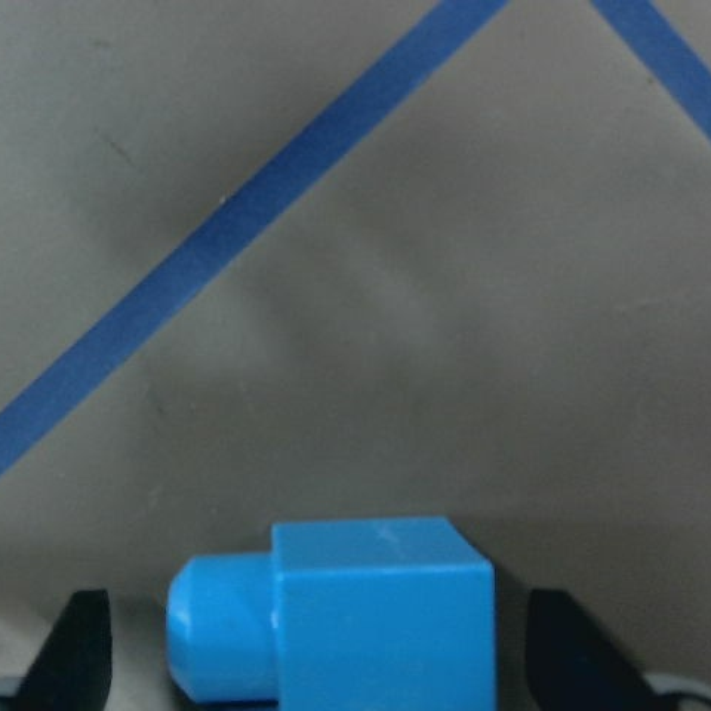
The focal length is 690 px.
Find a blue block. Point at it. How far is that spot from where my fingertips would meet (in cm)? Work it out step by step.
Where the fingertips would meet: at (323, 604), depth: about 16.0 cm
Blue block: at (363, 615), depth: about 11.7 cm
Forward = object depth - fingertip depth = 11.7 - 16.0 = -4.3 cm
Right of the fingertips: about 0.3 cm
Down from the fingertips: about -1.3 cm
Distance = sqrt(forward^2 + right^2 + down^2) = sqrt((-4.3)^2 + 0.3^2 + (-1.3)^2) = 4.5 cm
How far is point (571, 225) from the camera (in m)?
0.147
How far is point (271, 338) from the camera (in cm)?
14.6
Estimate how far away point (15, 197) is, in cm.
14.3
